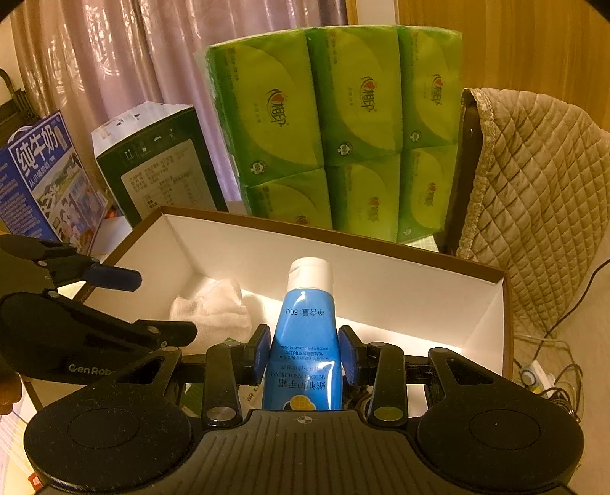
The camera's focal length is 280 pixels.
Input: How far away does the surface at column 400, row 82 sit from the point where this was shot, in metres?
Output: 0.211 m
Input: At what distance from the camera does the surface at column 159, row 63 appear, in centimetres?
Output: 88.6 cm
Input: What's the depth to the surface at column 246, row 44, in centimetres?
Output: 16.7 cm
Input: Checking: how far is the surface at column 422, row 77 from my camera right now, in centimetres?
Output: 21.1 cm
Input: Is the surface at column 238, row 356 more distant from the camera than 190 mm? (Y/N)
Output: N
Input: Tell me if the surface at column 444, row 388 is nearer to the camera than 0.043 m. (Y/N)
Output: N
